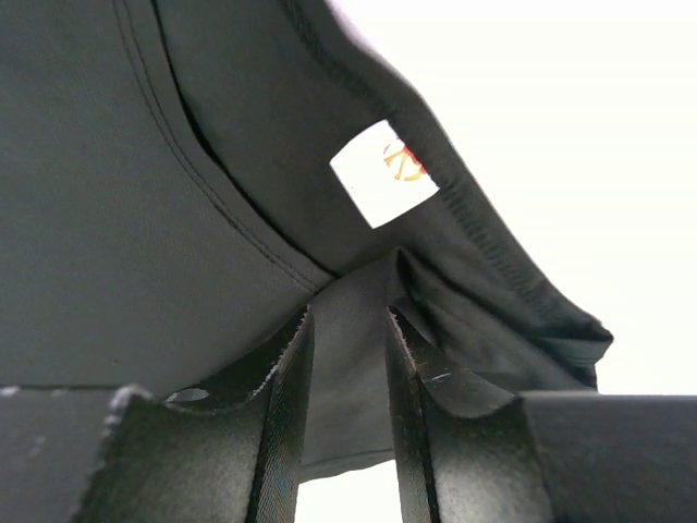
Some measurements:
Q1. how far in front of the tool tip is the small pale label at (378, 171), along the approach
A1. About 28 millimetres.

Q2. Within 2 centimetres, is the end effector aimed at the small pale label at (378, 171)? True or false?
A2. False.

